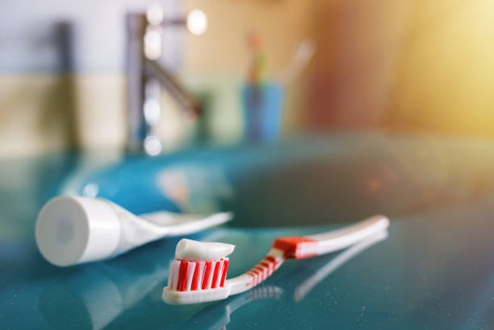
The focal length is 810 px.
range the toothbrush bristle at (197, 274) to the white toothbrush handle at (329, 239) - 109 mm
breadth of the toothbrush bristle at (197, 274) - 12 mm
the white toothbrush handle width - 11 mm
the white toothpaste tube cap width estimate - 32 mm
